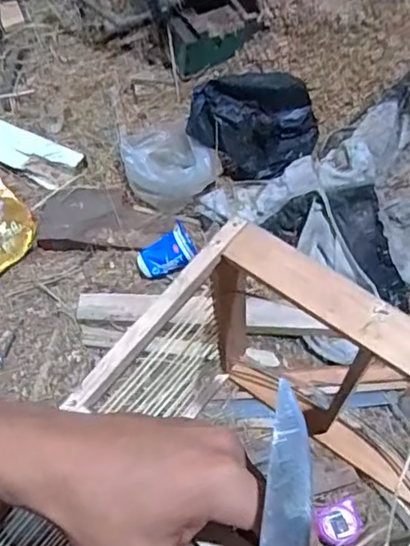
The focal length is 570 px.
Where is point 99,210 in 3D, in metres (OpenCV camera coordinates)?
(-0.179, -0.099, 0.962)

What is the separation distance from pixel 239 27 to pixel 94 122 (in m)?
0.299

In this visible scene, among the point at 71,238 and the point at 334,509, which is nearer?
the point at 334,509

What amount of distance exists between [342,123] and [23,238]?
580 millimetres

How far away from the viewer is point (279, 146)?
998 mm

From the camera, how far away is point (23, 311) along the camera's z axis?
0.878 m

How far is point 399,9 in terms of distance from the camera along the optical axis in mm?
1203

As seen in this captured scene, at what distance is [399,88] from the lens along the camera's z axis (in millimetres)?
1013

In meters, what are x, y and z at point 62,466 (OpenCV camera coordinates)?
(-0.060, 0.082, 0.225)

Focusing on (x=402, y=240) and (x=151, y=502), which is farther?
(x=402, y=240)

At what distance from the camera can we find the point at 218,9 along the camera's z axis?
42.51 inches

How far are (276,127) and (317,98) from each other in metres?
0.114

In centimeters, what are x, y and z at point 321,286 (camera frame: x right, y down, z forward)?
(6.4, 1.0, 32.5)

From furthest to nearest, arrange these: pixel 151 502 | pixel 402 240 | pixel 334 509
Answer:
pixel 402 240, pixel 334 509, pixel 151 502

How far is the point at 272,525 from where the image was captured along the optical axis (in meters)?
0.211

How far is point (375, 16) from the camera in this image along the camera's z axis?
3.815ft

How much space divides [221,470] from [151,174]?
0.763m

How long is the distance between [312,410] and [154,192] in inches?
22.22

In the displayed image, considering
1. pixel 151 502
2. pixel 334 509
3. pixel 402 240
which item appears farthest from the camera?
pixel 402 240

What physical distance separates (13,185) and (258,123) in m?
0.433

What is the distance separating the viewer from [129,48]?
114.7 centimetres

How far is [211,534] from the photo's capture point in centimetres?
26.0
